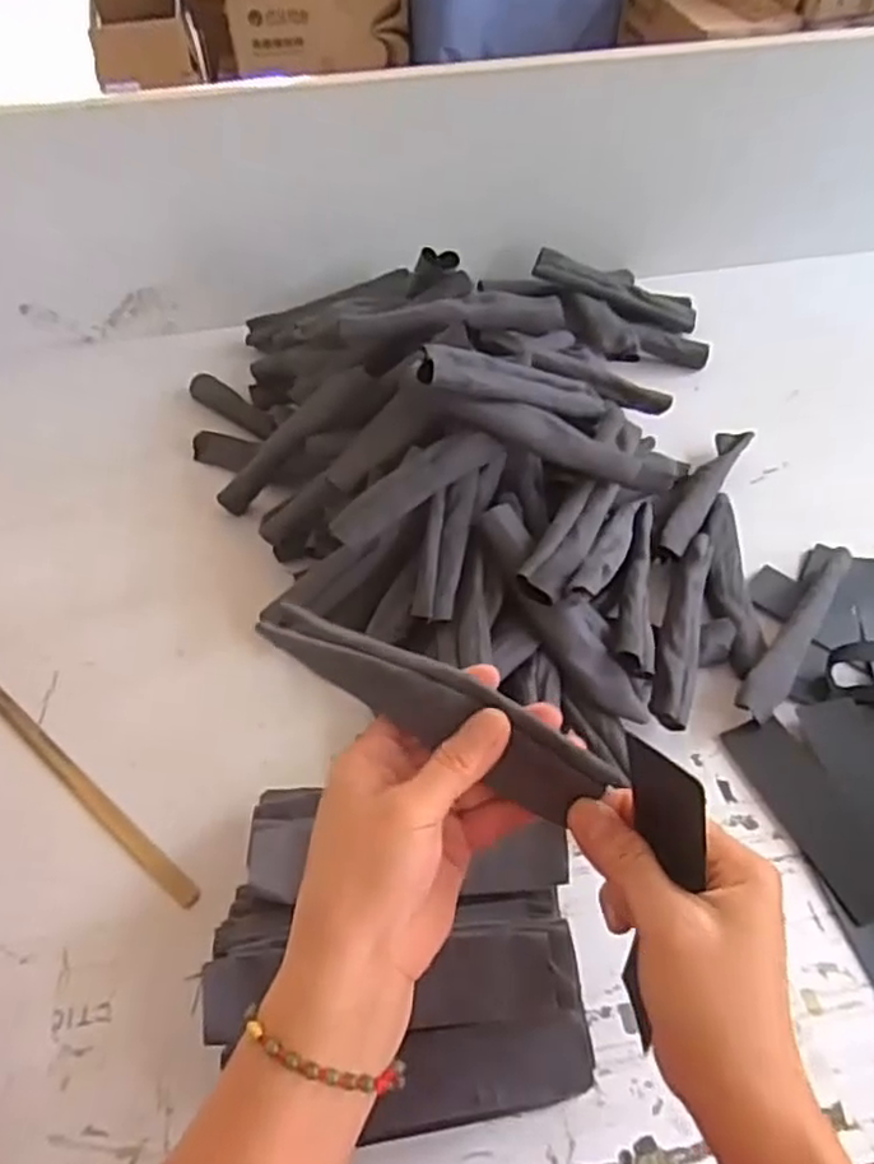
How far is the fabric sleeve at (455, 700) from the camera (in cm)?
38.2
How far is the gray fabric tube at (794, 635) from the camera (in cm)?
65.9
